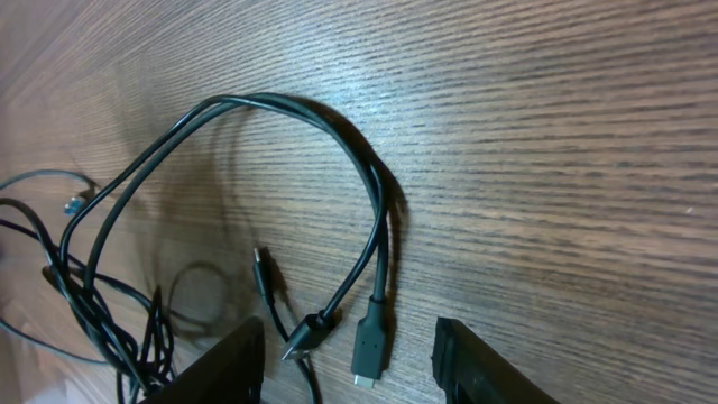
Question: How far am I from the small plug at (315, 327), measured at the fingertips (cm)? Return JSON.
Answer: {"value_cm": 6.3}

